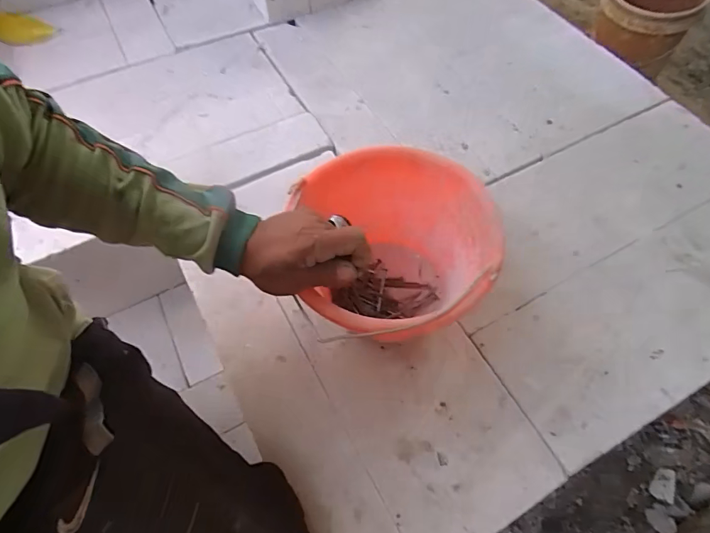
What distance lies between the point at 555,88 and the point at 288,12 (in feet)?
1.912

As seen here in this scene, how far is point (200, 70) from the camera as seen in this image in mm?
851

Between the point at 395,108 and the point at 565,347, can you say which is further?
the point at 395,108

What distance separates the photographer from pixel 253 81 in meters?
0.832

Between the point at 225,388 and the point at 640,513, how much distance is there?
956 millimetres

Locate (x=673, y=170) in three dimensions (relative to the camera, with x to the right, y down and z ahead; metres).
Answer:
(0.534, -0.160, 0.708)

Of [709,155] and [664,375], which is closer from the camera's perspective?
[664,375]

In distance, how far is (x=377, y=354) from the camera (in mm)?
562

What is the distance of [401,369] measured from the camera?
552 mm

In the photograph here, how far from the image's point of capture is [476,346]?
562mm

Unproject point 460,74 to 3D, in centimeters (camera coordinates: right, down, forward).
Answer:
(20.7, -37.3, 83.8)

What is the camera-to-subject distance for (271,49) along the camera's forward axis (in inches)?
34.84

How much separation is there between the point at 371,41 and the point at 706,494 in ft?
4.058

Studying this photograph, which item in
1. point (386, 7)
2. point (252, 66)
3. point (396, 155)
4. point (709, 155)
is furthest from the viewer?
point (386, 7)

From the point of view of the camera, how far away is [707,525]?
2.728 feet

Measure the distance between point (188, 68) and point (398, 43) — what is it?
420 millimetres

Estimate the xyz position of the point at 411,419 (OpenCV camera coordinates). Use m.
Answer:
(0.070, 0.189, 0.521)

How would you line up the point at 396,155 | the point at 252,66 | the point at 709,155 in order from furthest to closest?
the point at 252,66, the point at 709,155, the point at 396,155

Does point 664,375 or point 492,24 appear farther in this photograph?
point 492,24

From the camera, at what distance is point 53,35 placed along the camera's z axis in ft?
2.862

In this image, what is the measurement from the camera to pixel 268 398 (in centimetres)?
53.6

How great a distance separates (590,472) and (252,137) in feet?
3.538

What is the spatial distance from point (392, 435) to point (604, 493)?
79.1 centimetres
